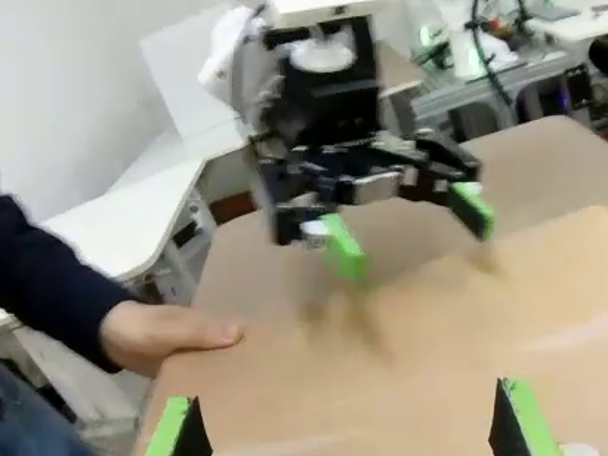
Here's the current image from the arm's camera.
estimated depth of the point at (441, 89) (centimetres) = 159
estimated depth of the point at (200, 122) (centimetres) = 204
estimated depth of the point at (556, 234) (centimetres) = 33
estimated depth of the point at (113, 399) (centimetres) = 185
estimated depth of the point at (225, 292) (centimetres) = 67
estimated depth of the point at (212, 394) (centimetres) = 34
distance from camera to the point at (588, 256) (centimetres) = 29
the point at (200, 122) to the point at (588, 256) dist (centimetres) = 189
